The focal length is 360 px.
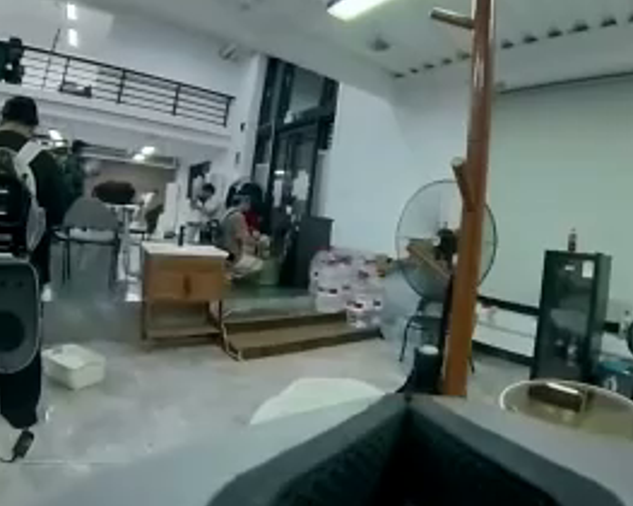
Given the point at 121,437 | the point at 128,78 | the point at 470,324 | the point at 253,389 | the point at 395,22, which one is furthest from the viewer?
the point at 128,78

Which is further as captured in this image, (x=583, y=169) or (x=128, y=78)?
(x=128, y=78)

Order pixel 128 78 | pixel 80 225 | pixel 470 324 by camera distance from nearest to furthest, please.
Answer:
pixel 470 324 → pixel 80 225 → pixel 128 78

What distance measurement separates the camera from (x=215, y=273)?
2.894m

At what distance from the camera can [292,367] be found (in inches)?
107.14

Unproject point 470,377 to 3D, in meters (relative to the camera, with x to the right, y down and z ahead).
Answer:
(1.146, 0.984, 2.563)

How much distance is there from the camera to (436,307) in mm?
2966

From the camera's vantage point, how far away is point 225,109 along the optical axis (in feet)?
24.210

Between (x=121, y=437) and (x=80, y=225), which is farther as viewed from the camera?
(x=80, y=225)

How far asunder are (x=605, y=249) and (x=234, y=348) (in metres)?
3.063

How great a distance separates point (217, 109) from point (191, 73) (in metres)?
0.909

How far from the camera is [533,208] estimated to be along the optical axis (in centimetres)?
288.9

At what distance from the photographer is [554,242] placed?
8.922 ft

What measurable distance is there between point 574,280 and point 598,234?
86.6 centimetres

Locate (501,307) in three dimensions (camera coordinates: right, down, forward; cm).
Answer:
(174.4, 55.2, 315.5)

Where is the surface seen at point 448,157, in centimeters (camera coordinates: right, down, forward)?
(134.6, -98.7, 347.7)

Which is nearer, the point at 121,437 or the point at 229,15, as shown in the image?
the point at 121,437

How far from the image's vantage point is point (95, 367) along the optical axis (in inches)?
81.35

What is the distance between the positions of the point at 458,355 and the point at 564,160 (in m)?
3.045

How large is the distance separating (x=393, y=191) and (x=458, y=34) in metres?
1.914

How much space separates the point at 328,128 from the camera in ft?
19.382

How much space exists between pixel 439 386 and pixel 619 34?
3219 mm

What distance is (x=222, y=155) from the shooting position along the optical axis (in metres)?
7.721
